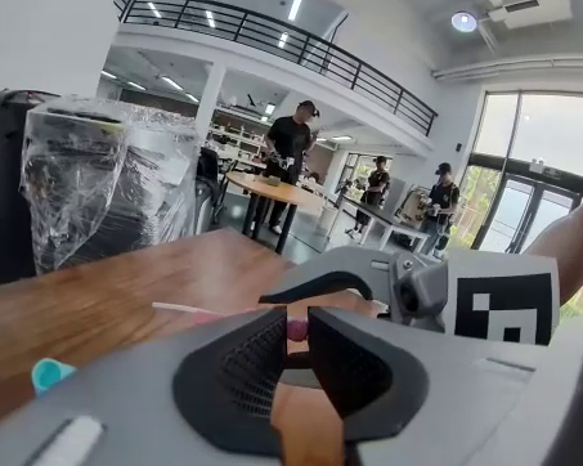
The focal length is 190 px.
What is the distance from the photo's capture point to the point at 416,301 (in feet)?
0.334

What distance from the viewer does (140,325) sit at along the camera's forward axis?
0.254m

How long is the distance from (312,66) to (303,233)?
10.830ft

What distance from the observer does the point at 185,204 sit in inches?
29.30

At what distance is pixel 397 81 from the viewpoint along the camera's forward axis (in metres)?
3.269

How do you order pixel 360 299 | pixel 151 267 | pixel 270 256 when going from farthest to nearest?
pixel 270 256, pixel 360 299, pixel 151 267

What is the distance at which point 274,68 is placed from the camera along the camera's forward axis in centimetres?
277.0

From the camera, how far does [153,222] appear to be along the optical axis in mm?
536

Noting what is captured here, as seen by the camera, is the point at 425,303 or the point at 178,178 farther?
the point at 178,178

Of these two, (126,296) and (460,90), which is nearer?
(126,296)

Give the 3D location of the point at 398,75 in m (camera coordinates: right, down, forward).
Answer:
(2.422, -3.513, 3.199)

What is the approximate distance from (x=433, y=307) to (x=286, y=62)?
4058 mm

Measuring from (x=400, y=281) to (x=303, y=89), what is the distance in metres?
3.938

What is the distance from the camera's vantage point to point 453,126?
326.5 cm

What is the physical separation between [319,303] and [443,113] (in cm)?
561.0

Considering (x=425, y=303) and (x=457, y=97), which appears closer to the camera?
(x=425, y=303)

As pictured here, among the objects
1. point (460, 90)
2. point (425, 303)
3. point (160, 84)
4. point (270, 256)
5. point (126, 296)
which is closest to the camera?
point (425, 303)

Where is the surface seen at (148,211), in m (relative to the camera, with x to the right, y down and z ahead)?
(-0.427, -0.055, 0.506)

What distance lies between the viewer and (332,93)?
3089mm

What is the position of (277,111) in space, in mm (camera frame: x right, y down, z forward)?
(-356, -2914, 4126)

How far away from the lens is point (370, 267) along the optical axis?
13.7cm

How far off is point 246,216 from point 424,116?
16.062 ft

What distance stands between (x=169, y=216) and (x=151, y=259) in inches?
10.22
